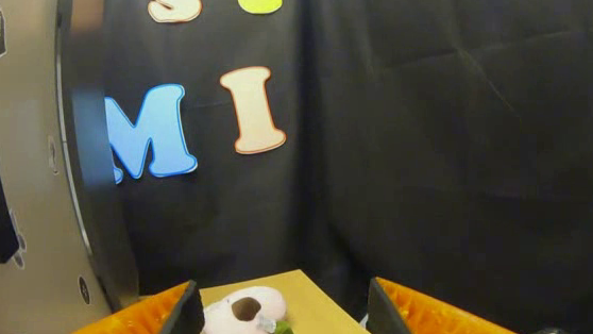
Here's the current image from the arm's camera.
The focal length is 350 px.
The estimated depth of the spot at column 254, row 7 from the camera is 0.97 m.
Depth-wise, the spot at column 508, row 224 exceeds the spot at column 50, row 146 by 0.28 m.
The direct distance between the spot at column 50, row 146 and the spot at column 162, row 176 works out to 0.55 m.
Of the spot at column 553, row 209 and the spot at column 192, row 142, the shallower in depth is the spot at column 553, row 209.
